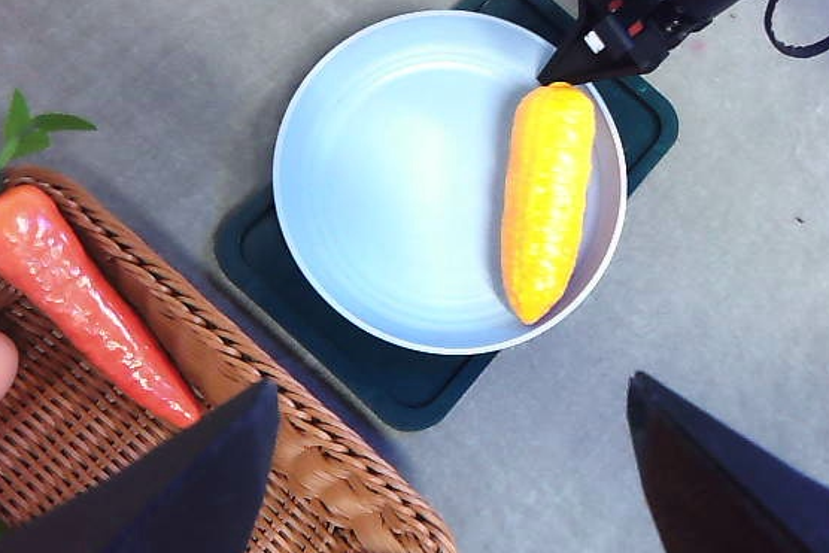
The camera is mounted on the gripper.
Q1. If objects in the photo were listed from top to bottom, which of the carrot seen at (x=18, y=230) or the corn would come earlier? Format: JSON
A1. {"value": "the corn"}

Q2. Which way would you flick the carrot, left or right from the camera's view, to shrink its gap to the corn? Format: JSON
A2. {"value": "right"}

Q3. Reading across the image the way English is read, which one comes earlier, the corn or the carrot? Format: JSON
A3. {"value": "the carrot"}

